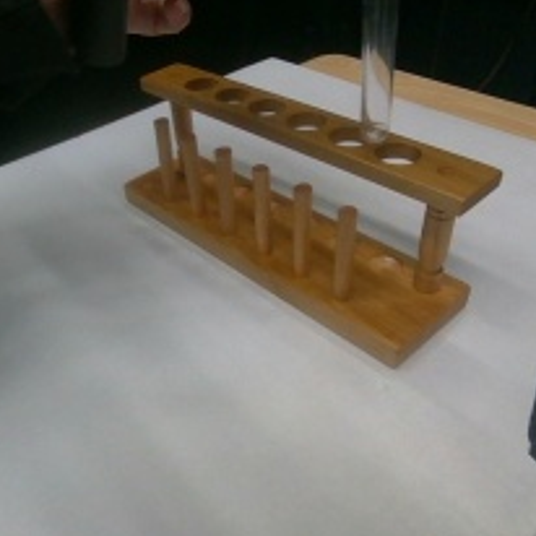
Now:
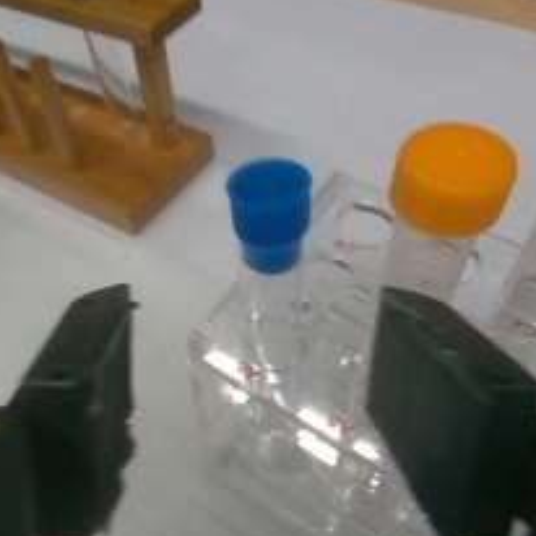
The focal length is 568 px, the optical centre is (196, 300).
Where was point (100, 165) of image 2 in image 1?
[364, 297]
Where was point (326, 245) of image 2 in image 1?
out of view
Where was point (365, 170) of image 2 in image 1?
out of view
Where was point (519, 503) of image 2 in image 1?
on the gripper
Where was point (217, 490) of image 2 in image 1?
out of view
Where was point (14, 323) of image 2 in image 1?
[283, 431]
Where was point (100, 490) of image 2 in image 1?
on the gripper
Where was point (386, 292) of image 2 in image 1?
on the gripper
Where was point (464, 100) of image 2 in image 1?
out of view
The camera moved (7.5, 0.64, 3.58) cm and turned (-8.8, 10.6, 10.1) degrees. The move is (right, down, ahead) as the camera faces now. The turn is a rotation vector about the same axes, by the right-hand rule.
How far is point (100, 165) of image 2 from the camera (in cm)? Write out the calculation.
In image 1: (364, 297)
Lens distortion: small
With the camera's turn undone = (364, 297) rotated by (8.8, -10.6, -10.1) degrees = (246, 191)
Disparity in x = 246 - 100 = 146 px
Pixels from centre = 246 - 196 = 50 px
Depth = (focal length * move right - pixels from centre * move ahead) / disparity = (568 * 7.5 - 50 * 3.58) / 146 = (4260 - 179) / 146 = 4081 / 146 = 28.0 cm
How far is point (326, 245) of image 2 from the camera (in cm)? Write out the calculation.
In image 1: out of view, so can't triangulate
Depth ≈ 15.9 cm
